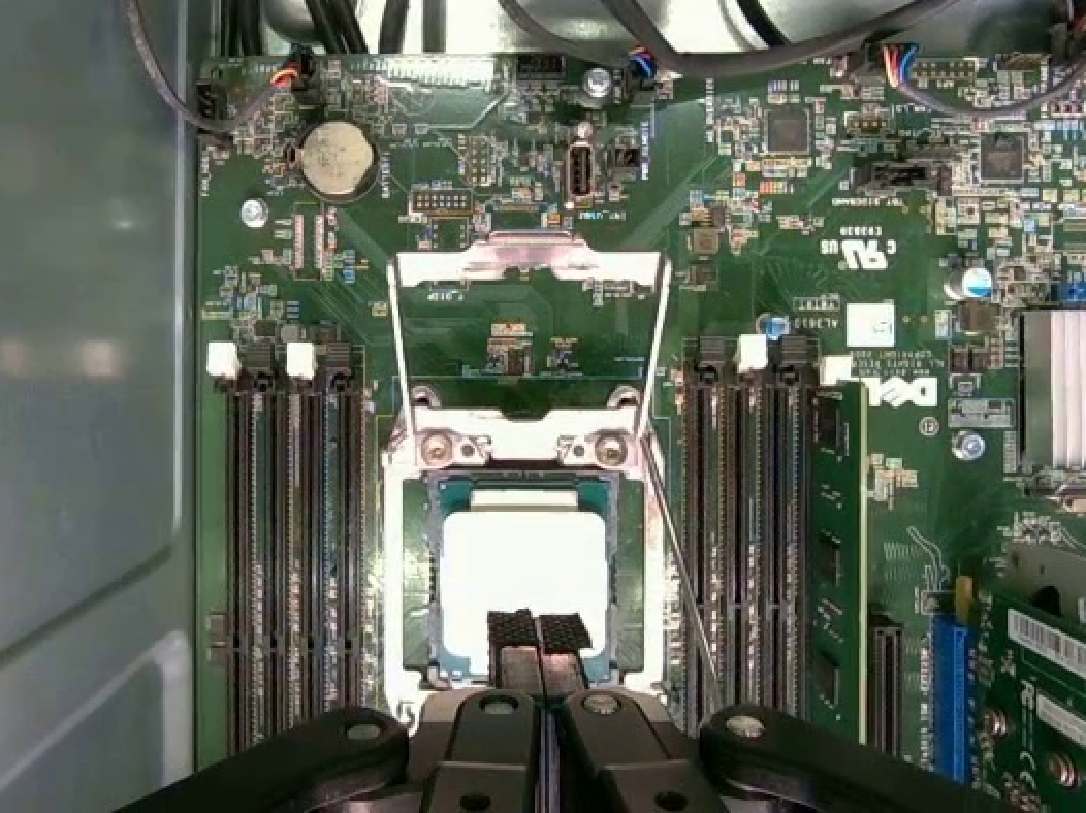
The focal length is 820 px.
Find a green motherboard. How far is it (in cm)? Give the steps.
Location: (515, 296)
Opposite edges: (198, 415), (1075, 439)
Size in pixels = √((1075 - 198)² + (439 - 415)²) = 877 px
Real size ≈ 23.1 cm
Depth = focal length · real size / size in pixels = 820 · 23.1 / 877 = 21.6 cm
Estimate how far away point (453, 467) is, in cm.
22.0
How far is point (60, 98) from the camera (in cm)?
16.1
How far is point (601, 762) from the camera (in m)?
0.097
